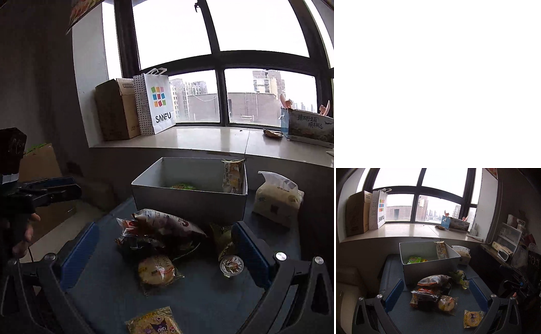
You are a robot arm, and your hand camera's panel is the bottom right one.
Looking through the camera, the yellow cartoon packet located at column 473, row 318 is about 216 mm away.
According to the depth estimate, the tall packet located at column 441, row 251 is 479 mm from the camera.
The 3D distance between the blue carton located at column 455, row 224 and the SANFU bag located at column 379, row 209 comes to 864 mm.
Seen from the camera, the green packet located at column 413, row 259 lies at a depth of 443 mm.
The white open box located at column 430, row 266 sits 333 mm from the camera.
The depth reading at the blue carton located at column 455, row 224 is 866 mm.
